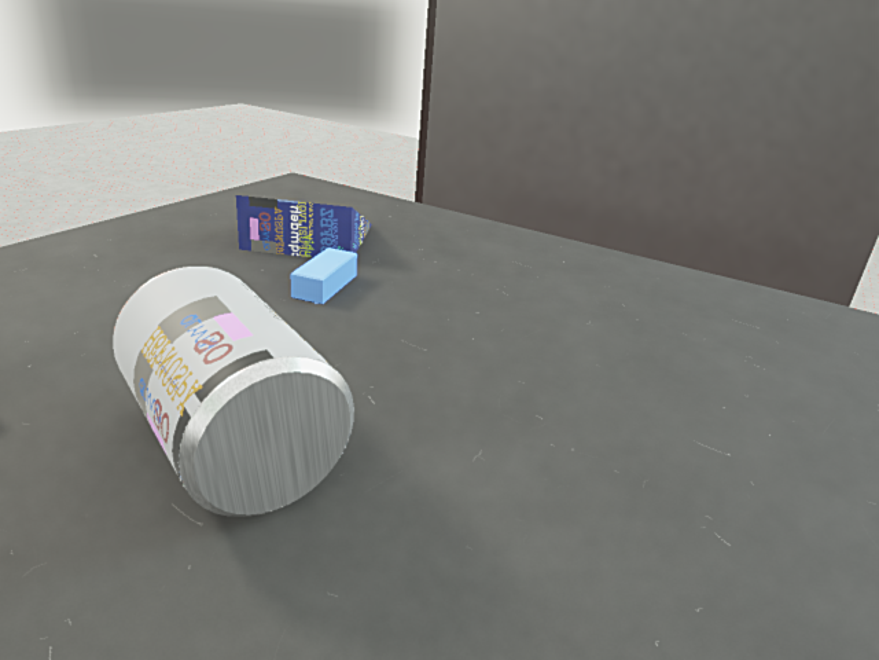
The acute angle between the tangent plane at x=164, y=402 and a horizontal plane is 67 deg.
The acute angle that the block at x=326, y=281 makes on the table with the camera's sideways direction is 73 deg.
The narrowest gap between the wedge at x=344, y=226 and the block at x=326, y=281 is 2.5 centimetres.
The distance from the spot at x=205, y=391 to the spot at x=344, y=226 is 30.6 centimetres.
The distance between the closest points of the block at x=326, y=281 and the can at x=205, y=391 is 10.4 centimetres.
